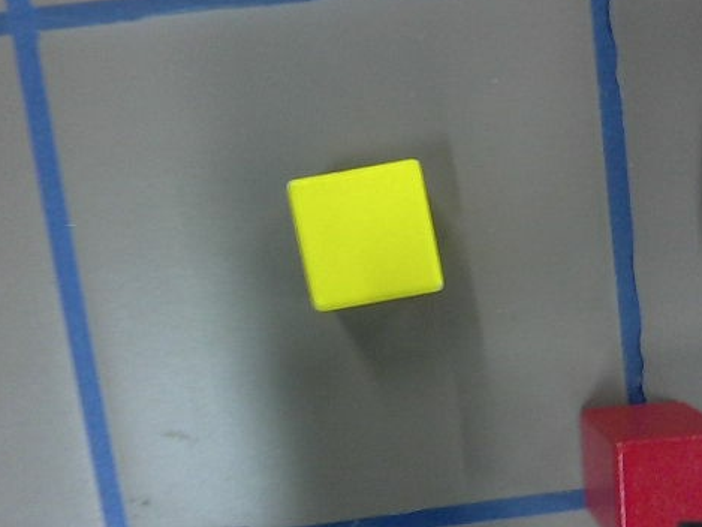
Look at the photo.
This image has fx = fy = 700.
Looking through the camera, the surface at (292, 199) is about 28.4 centimeters away.
From the lens, the surface at (439, 336) is about 33.3 centimeters away.
The camera sees the surface at (90, 256) at a depth of 33.6 centimeters.
Seen from the camera, the surface at (226, 265) lies at a depth of 33.3 centimeters.
